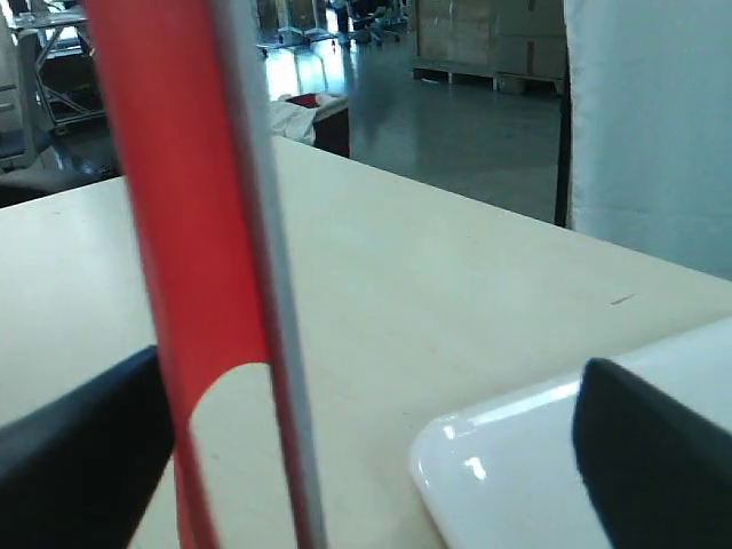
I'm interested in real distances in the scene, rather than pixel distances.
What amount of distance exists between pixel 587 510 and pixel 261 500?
0.221 m

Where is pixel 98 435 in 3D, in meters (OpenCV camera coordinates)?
(-0.037, 0.026, 0.080)

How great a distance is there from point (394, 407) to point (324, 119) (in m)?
2.607

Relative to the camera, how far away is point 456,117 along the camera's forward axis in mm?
4026

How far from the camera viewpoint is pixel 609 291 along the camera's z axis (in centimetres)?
41.0

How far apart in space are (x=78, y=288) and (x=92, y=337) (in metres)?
0.088

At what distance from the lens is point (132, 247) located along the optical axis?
54.6cm

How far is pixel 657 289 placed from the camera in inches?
16.00

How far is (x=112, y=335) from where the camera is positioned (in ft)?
1.359

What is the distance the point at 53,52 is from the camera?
3914 mm

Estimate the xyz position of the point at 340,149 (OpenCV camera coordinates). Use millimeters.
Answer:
(-129, -540, 2983)

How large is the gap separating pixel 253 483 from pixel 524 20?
434.8cm

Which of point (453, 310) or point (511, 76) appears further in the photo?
point (511, 76)

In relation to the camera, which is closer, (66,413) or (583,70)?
(66,413)

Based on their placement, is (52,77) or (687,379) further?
(52,77)

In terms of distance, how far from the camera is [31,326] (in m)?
0.435

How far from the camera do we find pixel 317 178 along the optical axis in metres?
0.671
